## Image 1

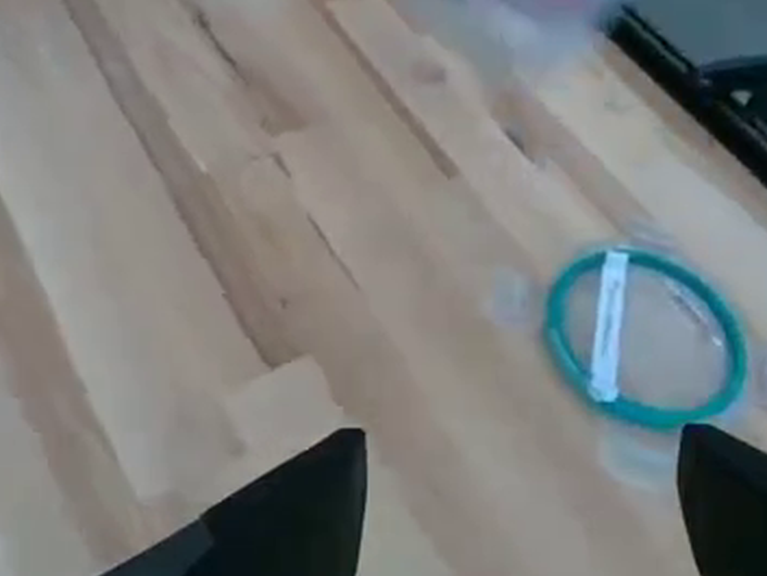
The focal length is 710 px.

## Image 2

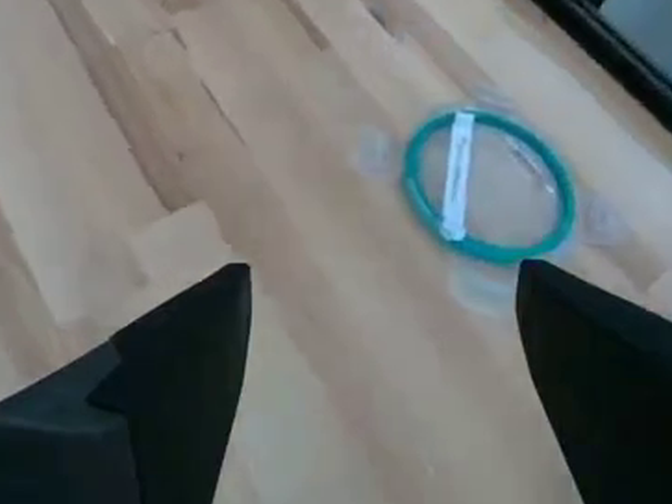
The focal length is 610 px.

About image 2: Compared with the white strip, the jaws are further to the left in the image.
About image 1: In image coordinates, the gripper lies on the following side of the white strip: left.
